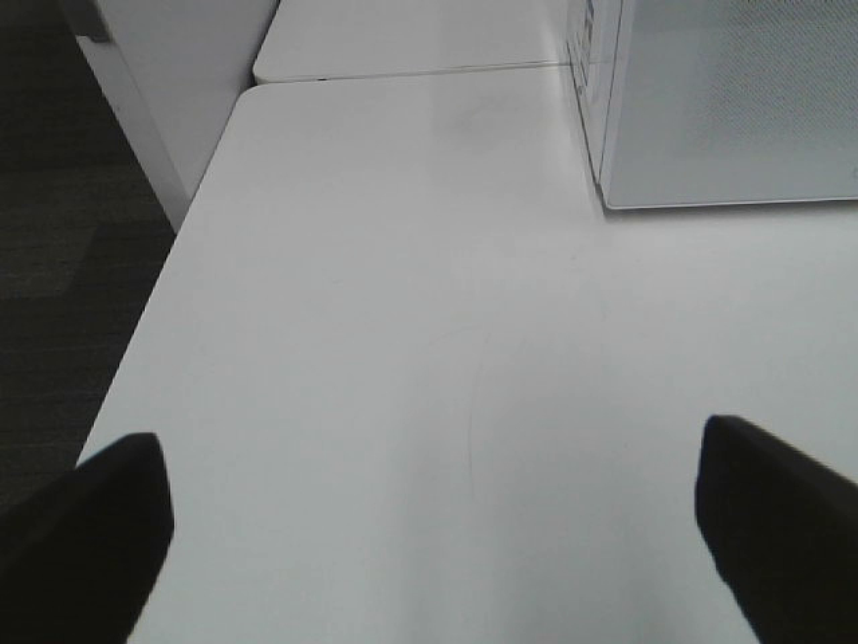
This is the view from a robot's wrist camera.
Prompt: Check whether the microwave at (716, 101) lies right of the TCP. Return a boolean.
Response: true

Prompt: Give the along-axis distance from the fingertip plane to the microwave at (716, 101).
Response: about 0.362 metres

